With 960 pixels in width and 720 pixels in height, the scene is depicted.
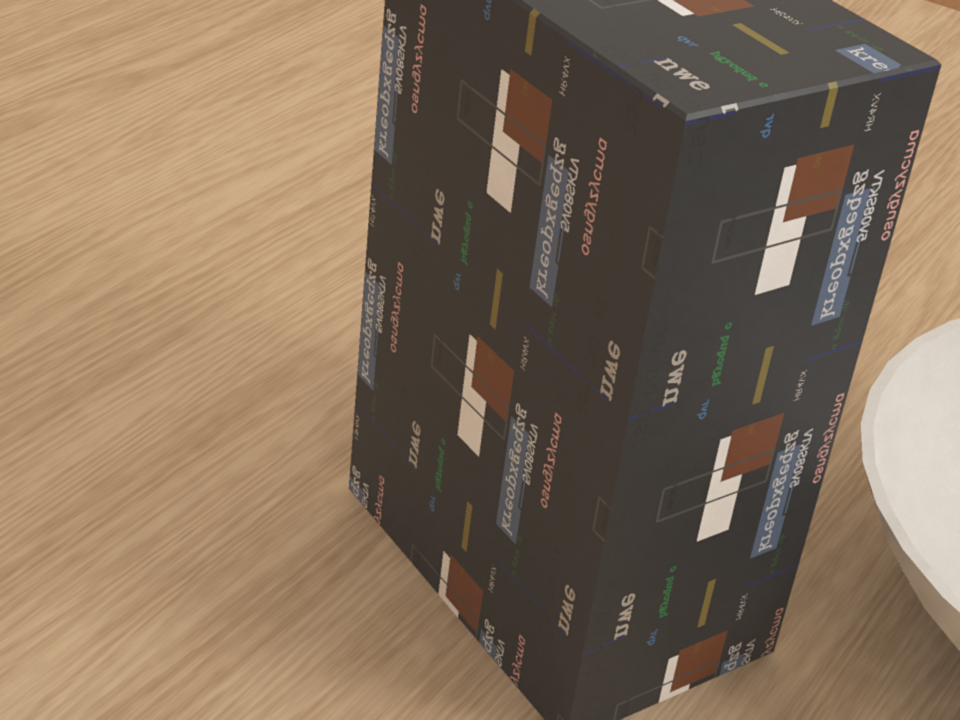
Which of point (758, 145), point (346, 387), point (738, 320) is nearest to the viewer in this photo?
point (758, 145)

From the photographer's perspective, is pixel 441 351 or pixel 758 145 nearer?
pixel 758 145

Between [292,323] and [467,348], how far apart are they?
0.14 m

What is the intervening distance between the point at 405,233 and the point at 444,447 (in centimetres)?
5.0

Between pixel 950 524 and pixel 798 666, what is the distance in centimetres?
6.1

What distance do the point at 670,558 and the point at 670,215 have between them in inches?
3.54

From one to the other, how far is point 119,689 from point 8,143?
0.26 meters

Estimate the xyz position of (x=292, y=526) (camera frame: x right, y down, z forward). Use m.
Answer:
(-0.047, 0.042, 0.416)

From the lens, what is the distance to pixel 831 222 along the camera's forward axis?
0.32 metres

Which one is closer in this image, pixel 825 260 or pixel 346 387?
pixel 825 260

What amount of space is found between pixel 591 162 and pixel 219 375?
0.628ft

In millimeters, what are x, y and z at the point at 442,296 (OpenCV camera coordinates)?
(-8, -14, 362)

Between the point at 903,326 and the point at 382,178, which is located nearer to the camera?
the point at 382,178

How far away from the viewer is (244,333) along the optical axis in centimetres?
48.3

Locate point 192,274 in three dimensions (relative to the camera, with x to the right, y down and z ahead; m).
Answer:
(-0.088, -0.026, 0.506)

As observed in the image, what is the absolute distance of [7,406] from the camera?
44.4cm

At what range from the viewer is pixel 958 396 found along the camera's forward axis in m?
0.44

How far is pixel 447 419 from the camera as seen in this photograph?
1.228 feet

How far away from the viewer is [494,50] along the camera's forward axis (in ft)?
1.05

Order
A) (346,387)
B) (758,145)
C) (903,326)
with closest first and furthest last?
(758,145)
(346,387)
(903,326)

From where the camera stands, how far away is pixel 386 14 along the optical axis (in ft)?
1.16

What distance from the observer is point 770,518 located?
36.2 cm

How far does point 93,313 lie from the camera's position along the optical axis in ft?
1.59
